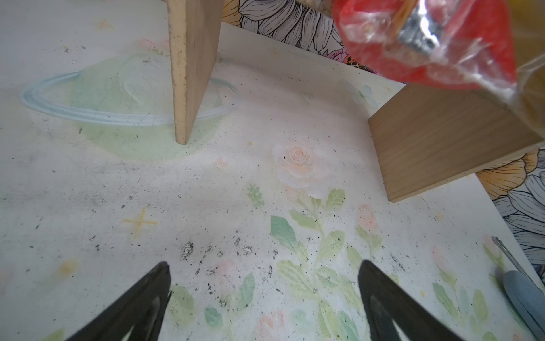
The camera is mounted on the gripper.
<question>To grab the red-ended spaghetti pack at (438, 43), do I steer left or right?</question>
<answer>Right.</answer>
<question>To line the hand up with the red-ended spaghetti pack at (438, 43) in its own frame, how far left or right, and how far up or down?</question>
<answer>Right by 0.069 m, then up by 0.094 m.</answer>
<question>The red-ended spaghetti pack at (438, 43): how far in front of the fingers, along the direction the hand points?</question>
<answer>Approx. 0.025 m.</answer>
